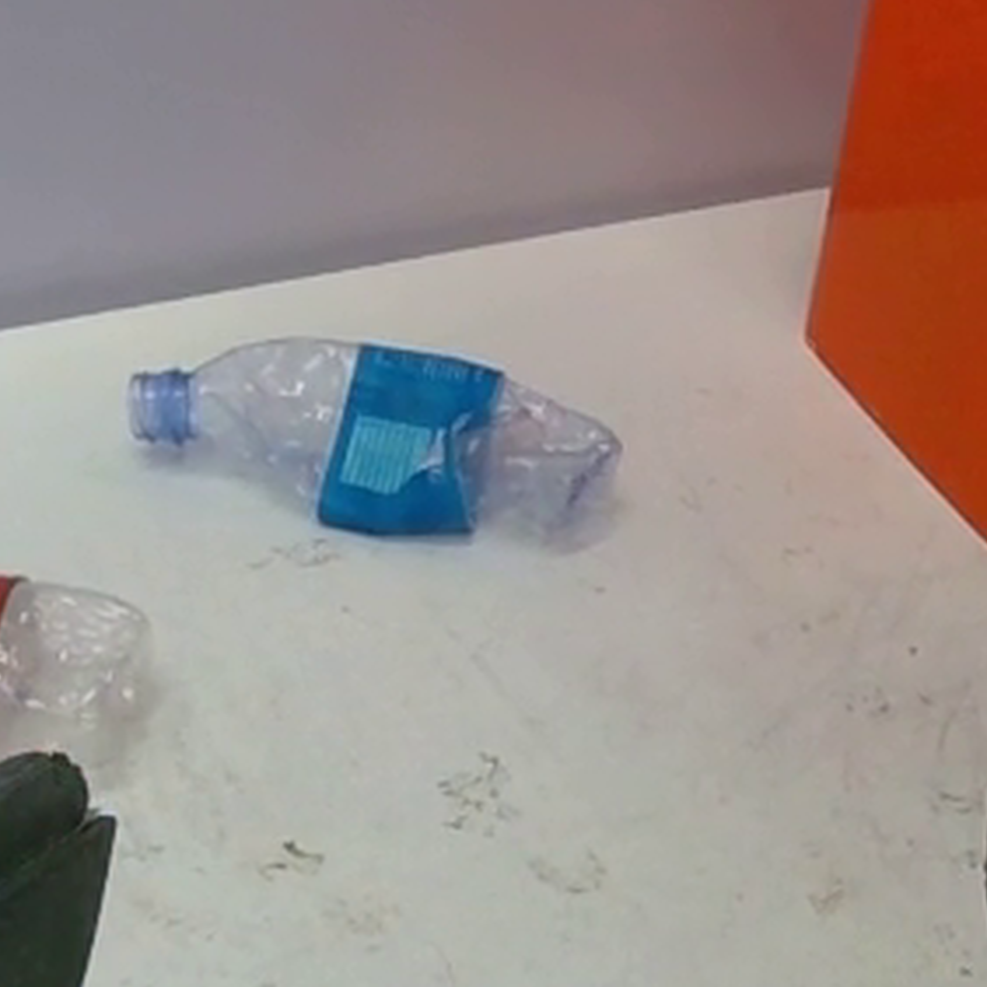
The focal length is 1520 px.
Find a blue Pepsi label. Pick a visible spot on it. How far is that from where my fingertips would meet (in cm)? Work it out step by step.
Where the fingertips would meet: pixel (534, 790), depth ≈ 14.9 cm
Blue Pepsi label: pixel (404, 460), depth ≈ 63.3 cm
Ahead = object depth − fingertip depth = 63.3 − 14.9 = 48.4 cm
Right of the fingertips ≈ -7.1 cm
Down from the fingertips ≈ -8.2 cm
Distance = √(ahead² + right² + down²) = √(48.4² + (-7.1)² + (-8.2)²) = 49.6 cm
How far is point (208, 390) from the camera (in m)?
0.640
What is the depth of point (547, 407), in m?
0.658
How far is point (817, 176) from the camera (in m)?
0.976
